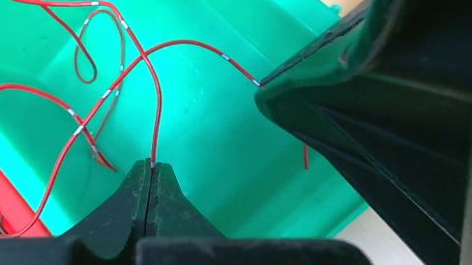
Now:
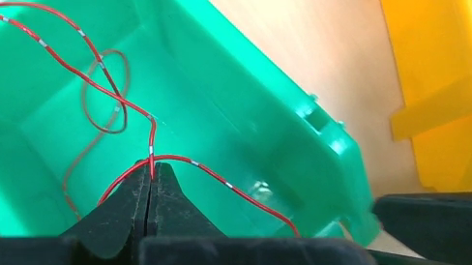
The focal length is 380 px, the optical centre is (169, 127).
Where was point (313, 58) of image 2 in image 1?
out of view
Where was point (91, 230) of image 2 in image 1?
on the gripper
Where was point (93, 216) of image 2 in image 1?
on the gripper
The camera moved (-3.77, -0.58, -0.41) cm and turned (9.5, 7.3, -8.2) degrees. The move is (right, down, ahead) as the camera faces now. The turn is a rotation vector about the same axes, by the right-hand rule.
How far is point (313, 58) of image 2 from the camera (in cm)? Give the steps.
In image 1: out of view, so can't triangulate
Depth by eye ≈ 21.7 cm
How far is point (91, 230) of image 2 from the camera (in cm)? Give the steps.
In image 1: it moves with the camera, so can't triangulate
Depth by eye ≈ 8.1 cm
